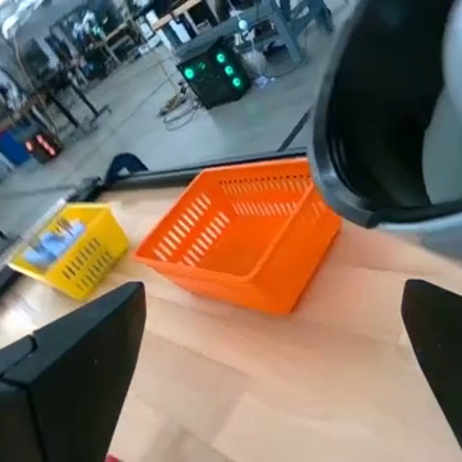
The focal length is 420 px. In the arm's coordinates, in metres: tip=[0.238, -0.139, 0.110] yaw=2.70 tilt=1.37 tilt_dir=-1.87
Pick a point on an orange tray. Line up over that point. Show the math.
Orange tray: at (241, 238)
Where the gripper would land: below the picture
Error right in the picture ~ -0.089 m
Error up in the picture ~ 0.226 m
Picture right, in the arm's axes = (cos(yaw), sin(yaw)) = (cos(2.70), sin(2.70)) = (-0.904, 0.427)
Picture up, in the arm's axes = (-sin(yaw), cos(yaw)) = (-0.427, -0.904)
Move = error right * picture right + error up * picture up = -0.089 * (-0.904, 0.427) + 0.226 * (-0.427, -0.904) = (-0.016, -0.242) m
Target = tip + move = (0.238, -0.139) + (-0.016, -0.242) = (0.222, -0.381) m
Distance to move = sqrt((-0.016)**2 + (-0.242)**2) = 0.243 m
Already lined up (within 0.02 m)? 0.243 >= 0.02, so no
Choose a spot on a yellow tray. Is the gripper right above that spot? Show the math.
Yellow tray: at (76, 250)
Where the gripper would land: below the picture
Error right in the picture ~ -0.274 m
Error up in the picture ~ 0.283 m
Picture right, in the arm's axes = (cos(yaw), sin(yaw)) = (cos(2.70), sin(2.70)) = (-0.904, 0.427)
Picture up, in the arm's axes = (-sin(yaw), cos(yaw)) = (-0.427, -0.904)
Move = error right * picture right + error up * picture up = -0.274 * (-0.904, 0.427) + 0.283 * (-0.427, -0.904) = (0.127, -0.373) m
Target = tip + move = (0.238, -0.139) + (0.127, -0.373) = (0.365, -0.512) m
Distance to move = sqrt(0.127**2 + (-0.373)**2) = 0.394 m
Lined up (within 0.02 m)? 0.394 >= 0.02, so no
